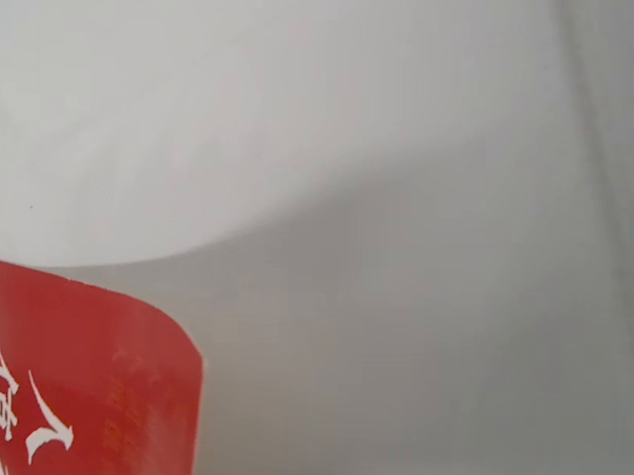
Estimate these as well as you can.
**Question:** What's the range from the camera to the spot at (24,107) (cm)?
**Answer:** 16.7cm

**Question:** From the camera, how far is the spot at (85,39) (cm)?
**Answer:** 15.2cm

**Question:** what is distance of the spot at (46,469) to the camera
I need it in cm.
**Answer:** 13.8cm

